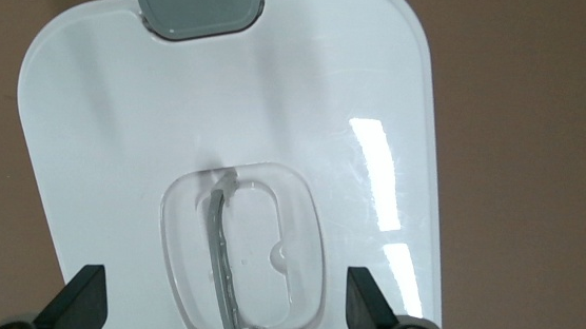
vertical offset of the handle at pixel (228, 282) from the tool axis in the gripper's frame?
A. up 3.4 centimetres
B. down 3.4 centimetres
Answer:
B
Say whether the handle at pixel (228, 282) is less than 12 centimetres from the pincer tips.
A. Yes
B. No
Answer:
A
